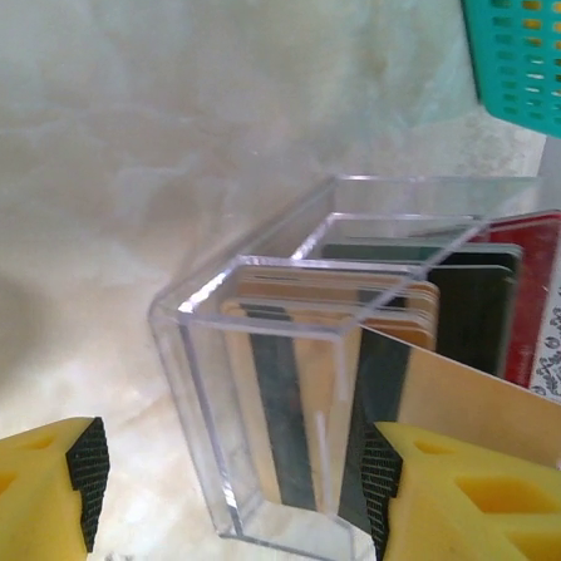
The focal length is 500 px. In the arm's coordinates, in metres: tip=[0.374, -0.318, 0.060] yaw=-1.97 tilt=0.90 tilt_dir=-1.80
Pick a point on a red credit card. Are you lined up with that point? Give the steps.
Red credit card: at (536, 234)
Spot straight below the gripper: (95, 368)
Offset right in the image: about 0.122 m
Offset up in the image: about 0.021 m
Image right, in the arm's axes = (cos(yaw), sin(yaw)) = (cos(-1.97), sin(-1.97)) = (-0.389, -0.921)
Image up, in the arm's axes = (-sin(yaw), cos(yaw)) = (0.921, -0.389)
Move = offset right * image right + offset up * image up = 0.122 * (-0.389, -0.921) + 0.021 * (0.921, -0.389) = (-0.028, -0.121) m
Target = tip + move = (0.374, -0.318) + (-0.028, -0.121) = (0.346, -0.439) m
Distance to move = sqrt((-0.028)^2 + (-0.121)^2) = 0.124 m
Lined up (within 0.02 m)? 0.124 >= 0.02, so no
